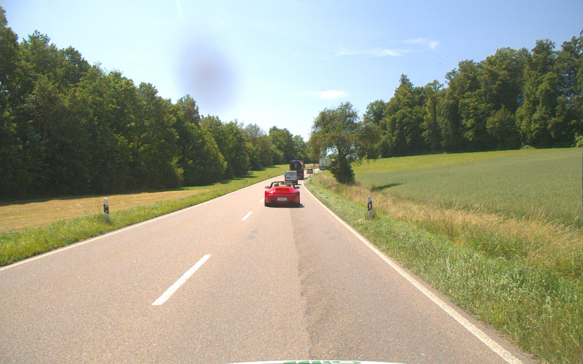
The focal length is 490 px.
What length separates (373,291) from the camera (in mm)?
6742

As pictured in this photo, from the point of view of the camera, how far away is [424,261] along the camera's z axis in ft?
27.7

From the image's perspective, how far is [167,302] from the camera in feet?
19.9

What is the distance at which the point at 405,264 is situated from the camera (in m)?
8.96

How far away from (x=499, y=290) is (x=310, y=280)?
2761mm

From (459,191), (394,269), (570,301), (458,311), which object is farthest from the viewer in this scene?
(459,191)

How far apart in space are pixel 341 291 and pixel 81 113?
68.8 meters

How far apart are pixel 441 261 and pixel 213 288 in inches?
145

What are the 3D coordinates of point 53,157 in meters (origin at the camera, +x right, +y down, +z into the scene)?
(-31.70, -2.68, 64.11)

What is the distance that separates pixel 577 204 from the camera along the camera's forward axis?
20859mm

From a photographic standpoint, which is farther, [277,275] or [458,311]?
[277,275]

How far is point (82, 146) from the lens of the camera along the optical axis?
218ft

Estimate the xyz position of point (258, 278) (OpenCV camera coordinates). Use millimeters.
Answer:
(-592, 1478, 7668)

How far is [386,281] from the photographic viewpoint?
742 centimetres

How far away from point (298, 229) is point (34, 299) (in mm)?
9125

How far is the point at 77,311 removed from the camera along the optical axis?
18.9 feet

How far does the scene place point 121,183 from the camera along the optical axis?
7864cm

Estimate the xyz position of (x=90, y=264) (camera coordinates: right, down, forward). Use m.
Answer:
(-3.80, 1.50, 9.04)

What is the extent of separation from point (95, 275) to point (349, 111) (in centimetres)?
6007

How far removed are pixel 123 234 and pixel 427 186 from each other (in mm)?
40124

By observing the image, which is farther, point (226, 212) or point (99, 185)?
point (99, 185)

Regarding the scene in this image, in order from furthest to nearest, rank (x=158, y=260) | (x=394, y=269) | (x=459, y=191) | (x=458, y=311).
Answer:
(x=459, y=191), (x=158, y=260), (x=394, y=269), (x=458, y=311)

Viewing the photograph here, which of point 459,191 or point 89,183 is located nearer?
point 459,191
